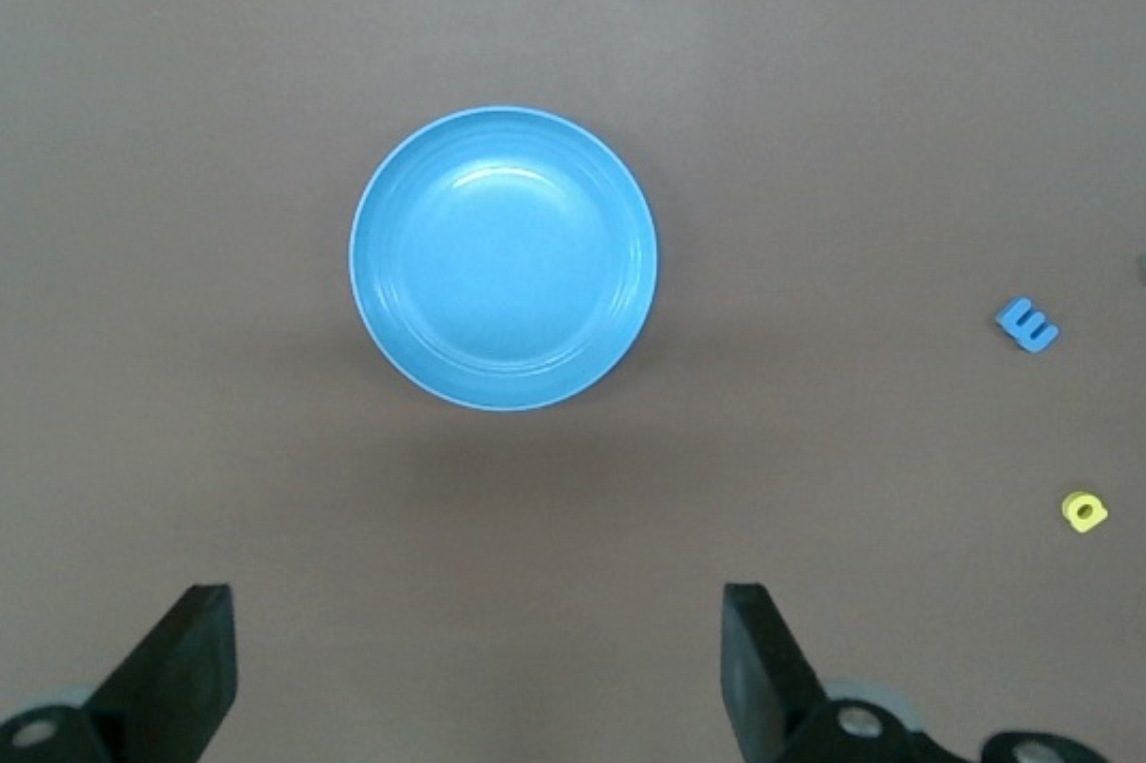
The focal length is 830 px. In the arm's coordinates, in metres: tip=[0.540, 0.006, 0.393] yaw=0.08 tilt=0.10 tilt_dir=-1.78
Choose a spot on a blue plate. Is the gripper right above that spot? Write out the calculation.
Blue plate: at (505, 259)
Going straight down, the gripper lands at: (534, 273)
Offset right in the picture ≈ -0.018 m
Offset up in the picture ≈ 0.009 m
Picture right, in the arm's axes = (cos(yaw), sin(yaw)) = (cos(0.08), sin(0.08)) = (0.997, 0.080)
Picture up, in the arm's axes = (-sin(yaw), cos(yaw)) = (-0.080, 0.997)
Move = offset right · picture right + offset up · picture up = -0.018 · (0.997, 0.080) + 0.009 · (-0.080, 0.997) = (-0.019, 0.008) m
New position = tip + move = (0.540, 0.006) + (-0.019, 0.008) = (0.521, 0.014) m
Distance to move = √((-0.019)² + 0.008²) = 0.021 m
Lined up (within 0.02 m)? 0.021 ≥ 0.02, so no
